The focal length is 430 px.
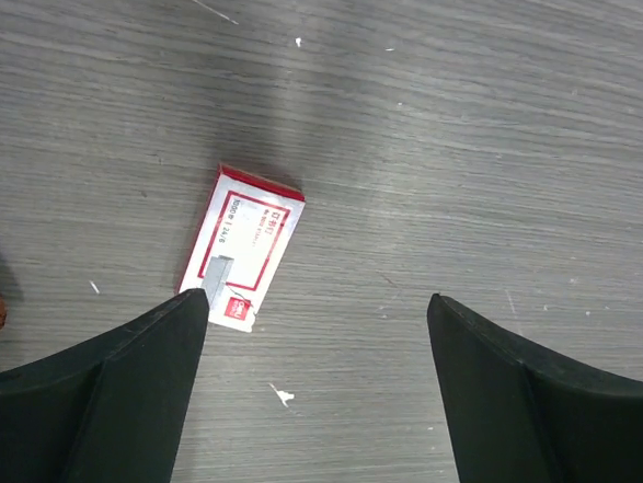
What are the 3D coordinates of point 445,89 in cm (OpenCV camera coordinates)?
(5.3, -6.5, 18.4)

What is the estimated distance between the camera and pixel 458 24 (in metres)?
0.172

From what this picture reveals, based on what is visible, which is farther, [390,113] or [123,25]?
[390,113]

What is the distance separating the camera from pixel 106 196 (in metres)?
0.176

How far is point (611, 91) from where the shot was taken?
0.656 feet

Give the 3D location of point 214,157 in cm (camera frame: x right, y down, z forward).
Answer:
(-4.4, -3.5, 17.7)

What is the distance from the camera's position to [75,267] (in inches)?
7.37

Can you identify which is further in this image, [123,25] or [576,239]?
[576,239]

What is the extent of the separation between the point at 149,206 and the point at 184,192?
0.053ft

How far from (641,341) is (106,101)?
355mm

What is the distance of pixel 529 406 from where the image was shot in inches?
2.83

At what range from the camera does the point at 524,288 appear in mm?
248

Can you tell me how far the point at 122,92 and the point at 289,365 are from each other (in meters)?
0.159

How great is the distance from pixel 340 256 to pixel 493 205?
0.082 m

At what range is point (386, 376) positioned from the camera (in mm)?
260

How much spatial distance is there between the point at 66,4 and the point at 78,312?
0.419 feet

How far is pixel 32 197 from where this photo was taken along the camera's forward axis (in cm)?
17.0

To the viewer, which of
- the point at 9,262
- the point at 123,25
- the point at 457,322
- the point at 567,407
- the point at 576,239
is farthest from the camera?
the point at 576,239

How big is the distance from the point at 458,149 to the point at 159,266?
14.7cm

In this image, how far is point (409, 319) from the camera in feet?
0.793

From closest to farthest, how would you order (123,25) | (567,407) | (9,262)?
(567,407) → (123,25) → (9,262)

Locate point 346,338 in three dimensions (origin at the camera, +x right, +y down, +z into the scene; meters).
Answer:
(0.014, 0.054, 0.239)
